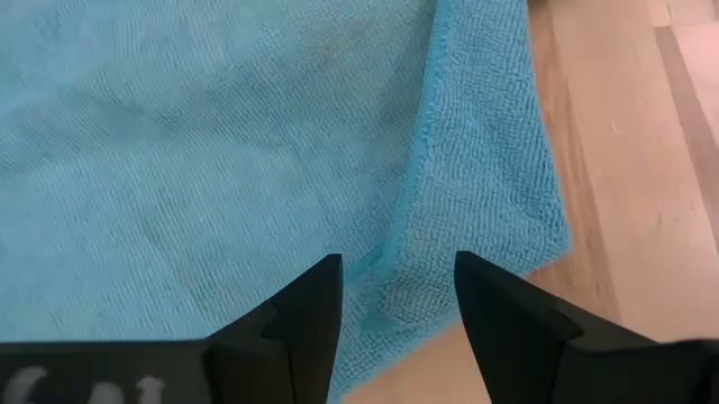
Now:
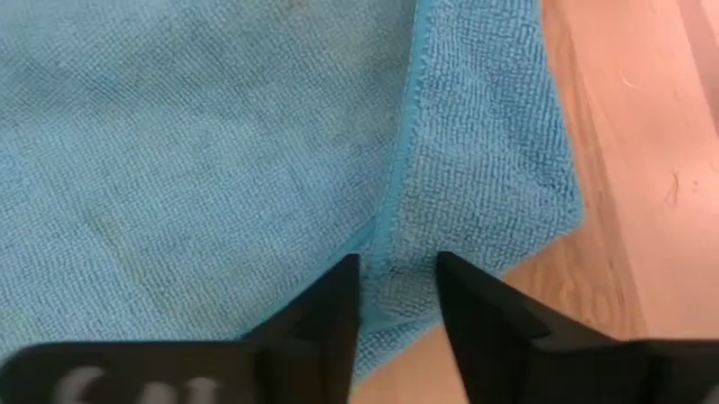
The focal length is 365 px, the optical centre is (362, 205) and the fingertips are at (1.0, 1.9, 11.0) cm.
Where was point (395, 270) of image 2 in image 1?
[401, 281]
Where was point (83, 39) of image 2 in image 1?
[157, 83]
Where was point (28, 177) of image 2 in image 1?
[100, 193]
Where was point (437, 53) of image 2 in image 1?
[443, 101]
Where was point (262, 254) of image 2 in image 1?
[291, 265]
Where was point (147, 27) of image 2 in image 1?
[209, 75]
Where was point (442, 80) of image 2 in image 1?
[446, 123]
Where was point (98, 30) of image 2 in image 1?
[169, 76]
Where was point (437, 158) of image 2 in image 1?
[440, 188]
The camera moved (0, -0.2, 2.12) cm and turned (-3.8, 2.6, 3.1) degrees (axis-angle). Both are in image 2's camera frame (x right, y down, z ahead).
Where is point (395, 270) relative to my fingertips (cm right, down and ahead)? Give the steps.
In image 1: (401, 281)
Lens distortion: small
With the camera's turn undone = (401, 281) rotated by (3.8, -2.6, -3.1) degrees = (387, 254)
Shift in y = 254 - 270 = -16 px
Pixels from centre = 254 - 205 = 49 px
Depth = (focal length * move down - pixels from centre * move ahead) / shift = (365 * (-0.2) - 49 * 2.12) / (-16) = (-73 - 103.88) / (-16) = -176.88 / (-16) = 11.1 cm
Right of the camera = (x - centre x) * depth / focal length = (395 - 362) * 11.1 / 365 = 1.0 cm
Down from the camera = (y - centre y) * depth / focal length = (270 - 205) * 11.1 / 365 = 2.0 cm
From the fingertips = (right, down, depth) - fingertips = (1.0, 2.0, 11.1) - (1.0, 1.9, 11.0) = (0.0, 0.1, 0.1) cm
Between the fingers? yes
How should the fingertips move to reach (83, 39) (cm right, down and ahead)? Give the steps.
In image 1: (157, 83)
Lens distortion: small
With the camera's turn undone = (157, 83) rotated by (3.8, -2.6, -3.1) degrees = (122, 64)
Shift in x = 122 - 83 = 39 px
Pixels from centre = 122 - 362 = -240 px
Depth = (focal length * move right - pixels from centre * move ahead) / shift = (365 * 0 - (-240) * 2.12) / 39 = (0 - (-508.8)) / 39 = 508.8 / 39 = 13.0 cm
Right of the camera: about -10.1 cm
Down from the camera: about -6.0 cm
From the fingertips = (right, down, depth) - fingertips = (-10.1, -6.0, 13.0) - (1.0, 1.9, 11.0) = (-11.1, -7.9, 2.0) cm
Between the fingers? no
